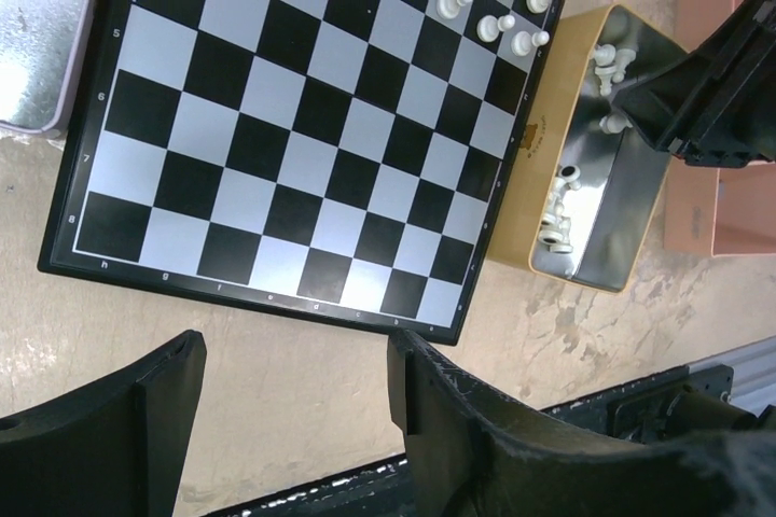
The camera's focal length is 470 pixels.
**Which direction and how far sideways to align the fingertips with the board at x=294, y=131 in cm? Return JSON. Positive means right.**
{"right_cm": -1.0}

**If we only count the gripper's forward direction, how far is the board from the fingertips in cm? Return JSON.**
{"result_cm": 15.7}

